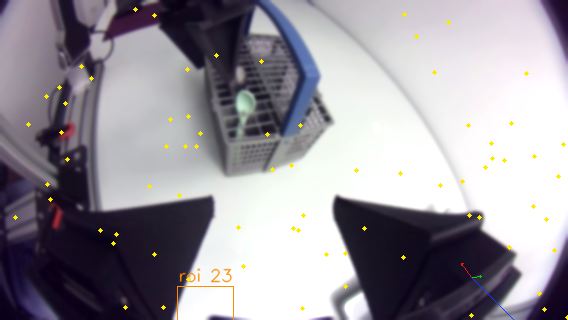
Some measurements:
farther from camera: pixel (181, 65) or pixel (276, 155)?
Pixel (181, 65).
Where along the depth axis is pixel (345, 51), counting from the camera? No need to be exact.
25 in.
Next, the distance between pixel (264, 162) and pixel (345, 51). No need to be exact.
22 in.
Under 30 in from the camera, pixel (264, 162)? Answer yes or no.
Yes.
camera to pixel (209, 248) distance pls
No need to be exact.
10 in.
